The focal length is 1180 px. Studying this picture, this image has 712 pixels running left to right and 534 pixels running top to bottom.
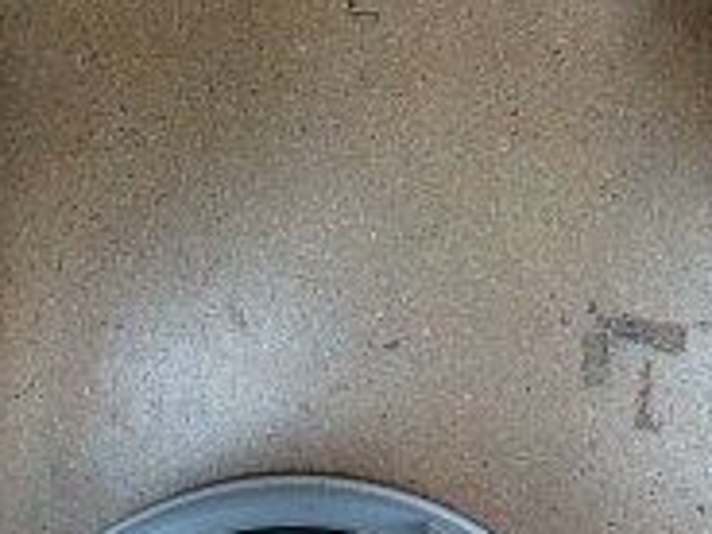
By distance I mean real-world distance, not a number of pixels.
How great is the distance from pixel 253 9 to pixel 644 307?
0.215m

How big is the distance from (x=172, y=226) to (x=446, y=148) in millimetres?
125

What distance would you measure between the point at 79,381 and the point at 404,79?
19.2 centimetres

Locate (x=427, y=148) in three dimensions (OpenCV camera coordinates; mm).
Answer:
(31, -52, 515)

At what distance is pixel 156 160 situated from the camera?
52.8 centimetres

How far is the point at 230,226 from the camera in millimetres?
525

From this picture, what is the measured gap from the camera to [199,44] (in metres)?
0.526

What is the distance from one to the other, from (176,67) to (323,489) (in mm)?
193

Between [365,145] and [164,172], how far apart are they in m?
0.089

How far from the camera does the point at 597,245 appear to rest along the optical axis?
1.666 ft

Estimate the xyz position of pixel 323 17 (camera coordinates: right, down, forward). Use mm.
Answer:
(-15, -110, 520)

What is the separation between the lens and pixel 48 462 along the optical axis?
0.534 meters

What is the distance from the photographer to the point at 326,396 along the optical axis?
1.709 ft

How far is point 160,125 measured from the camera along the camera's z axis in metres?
0.528

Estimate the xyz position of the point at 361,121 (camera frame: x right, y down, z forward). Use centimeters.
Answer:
(0.2, -6.4, 51.8)

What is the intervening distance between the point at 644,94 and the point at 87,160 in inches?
9.67

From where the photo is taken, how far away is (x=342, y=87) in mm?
519

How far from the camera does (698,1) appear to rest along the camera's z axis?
502 mm
